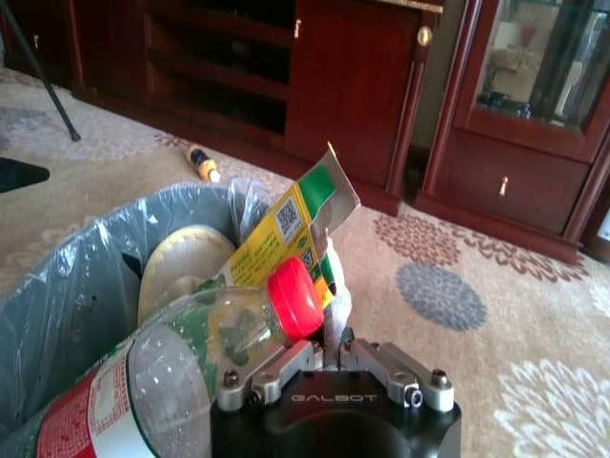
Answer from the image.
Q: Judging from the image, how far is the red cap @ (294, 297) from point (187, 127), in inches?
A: 57.6
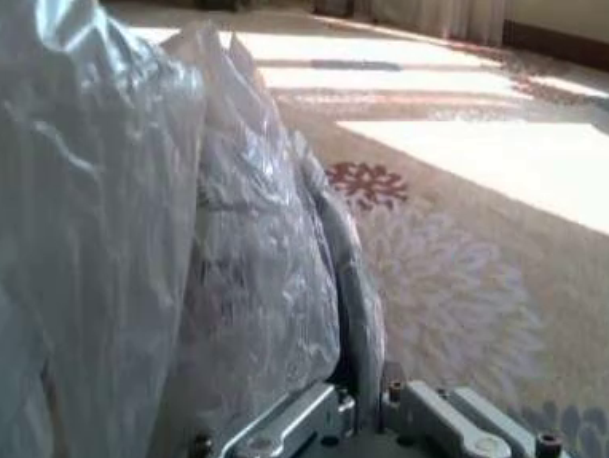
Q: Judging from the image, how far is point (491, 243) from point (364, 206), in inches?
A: 10.9
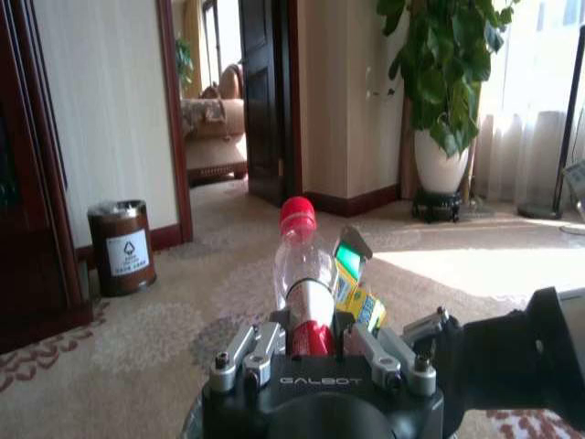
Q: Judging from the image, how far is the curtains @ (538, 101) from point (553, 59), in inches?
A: 7.6
